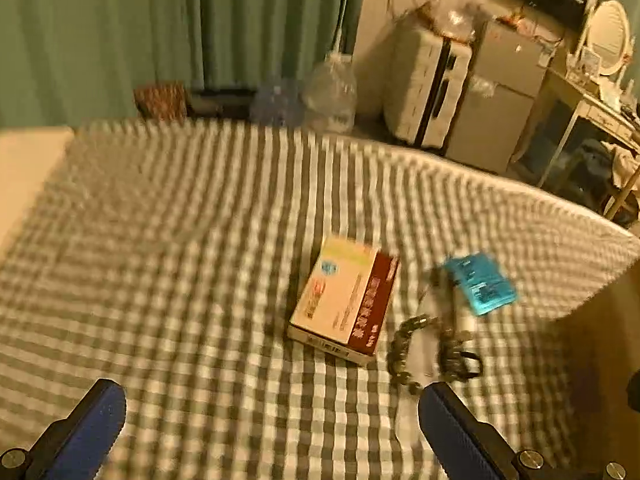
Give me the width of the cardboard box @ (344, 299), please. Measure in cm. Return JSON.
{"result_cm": 7.1}
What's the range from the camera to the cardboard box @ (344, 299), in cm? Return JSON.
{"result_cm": 29.4}
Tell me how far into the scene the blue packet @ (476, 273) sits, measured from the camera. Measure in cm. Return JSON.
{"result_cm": 32.6}
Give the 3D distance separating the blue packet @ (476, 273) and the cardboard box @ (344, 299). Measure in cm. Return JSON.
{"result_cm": 15.6}
